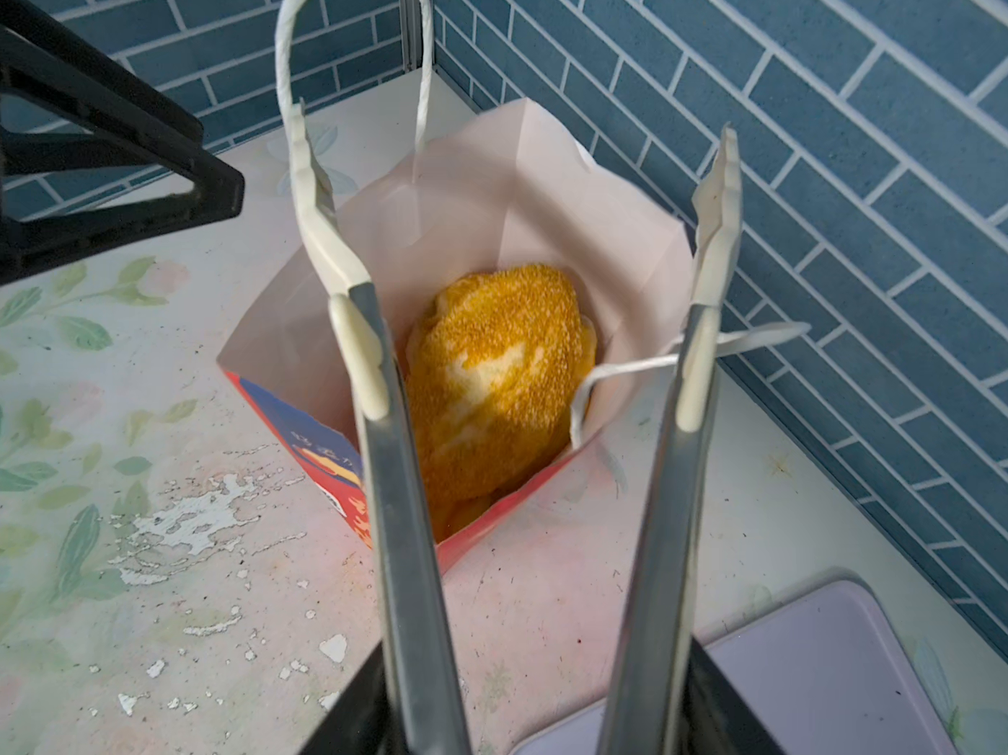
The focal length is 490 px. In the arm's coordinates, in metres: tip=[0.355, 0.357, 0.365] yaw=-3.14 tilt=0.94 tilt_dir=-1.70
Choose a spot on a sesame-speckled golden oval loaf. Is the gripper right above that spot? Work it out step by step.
Sesame-speckled golden oval loaf: pixel (498, 381)
Going straight down, the gripper lands at: (449, 642)
Offset right in the picture ≈ 0.011 m
Offset up in the picture ≈ 0.122 m
Picture right, in the arm's axes = (cos(yaw), sin(yaw)) = (cos(-3.14), sin(-3.14)) = (-1.000, -0.002)
Picture up, in the arm's axes = (-sin(yaw), cos(yaw)) = (0.002, -1.000)
Move = offset right · picture right + offset up · picture up = 0.011 · (-1.000, -0.002) + 0.122 · (0.002, -1.000) = (-0.011, -0.122) m
Target = tip + move = (0.355, 0.357) + (-0.011, -0.122) = (0.344, 0.235) m
Length of the move = √((-0.011)² + (-0.122)²) = 0.122 m
Lined up (within 0.02 m)? 0.122 ≥ 0.02, so no
